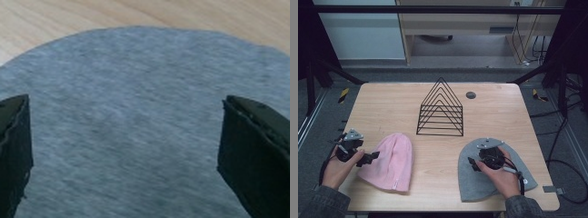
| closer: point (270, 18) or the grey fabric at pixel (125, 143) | The grey fabric at pixel (125, 143). |
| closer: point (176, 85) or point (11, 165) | Point (11, 165). |
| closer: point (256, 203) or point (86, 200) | Point (256, 203). |
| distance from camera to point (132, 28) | 151 millimetres. |
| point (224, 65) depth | 152 millimetres. |
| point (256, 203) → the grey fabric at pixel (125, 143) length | 56 millimetres. |
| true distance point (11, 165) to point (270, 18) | 151 millimetres. |
